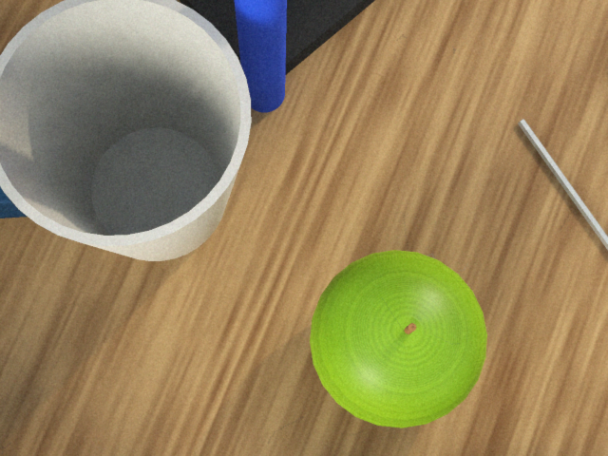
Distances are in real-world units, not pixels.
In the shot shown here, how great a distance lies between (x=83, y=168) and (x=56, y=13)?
8.4 centimetres

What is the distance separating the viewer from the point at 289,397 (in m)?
0.365

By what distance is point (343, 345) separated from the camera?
320mm

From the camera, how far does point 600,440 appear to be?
1.197ft

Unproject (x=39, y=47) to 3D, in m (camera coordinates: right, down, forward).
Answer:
(-0.080, -0.055, 0.299)

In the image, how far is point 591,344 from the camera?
37.2cm

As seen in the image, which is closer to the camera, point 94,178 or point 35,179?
point 35,179

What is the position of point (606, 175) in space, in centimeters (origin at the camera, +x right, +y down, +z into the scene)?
(11.8, -2.1, 38.5)

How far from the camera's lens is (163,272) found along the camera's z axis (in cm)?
37.3

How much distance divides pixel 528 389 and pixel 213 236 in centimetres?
13.2

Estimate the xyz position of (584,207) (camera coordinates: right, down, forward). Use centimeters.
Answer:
(10.8, -0.8, 38.0)

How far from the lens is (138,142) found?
0.379 m

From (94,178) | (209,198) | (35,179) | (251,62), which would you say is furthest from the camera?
(94,178)

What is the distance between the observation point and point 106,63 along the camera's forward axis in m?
0.327

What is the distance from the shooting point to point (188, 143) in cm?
37.9

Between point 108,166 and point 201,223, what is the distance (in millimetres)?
86

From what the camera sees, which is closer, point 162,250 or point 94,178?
point 162,250

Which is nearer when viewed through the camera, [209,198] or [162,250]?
[209,198]

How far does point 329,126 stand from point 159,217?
75 millimetres

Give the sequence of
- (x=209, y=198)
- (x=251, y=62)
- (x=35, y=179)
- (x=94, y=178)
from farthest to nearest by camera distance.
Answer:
(x=94, y=178) > (x=251, y=62) > (x=35, y=179) > (x=209, y=198)

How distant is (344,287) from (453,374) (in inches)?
1.79

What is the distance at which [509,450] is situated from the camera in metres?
0.363

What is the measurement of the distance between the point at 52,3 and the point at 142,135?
6.8 centimetres
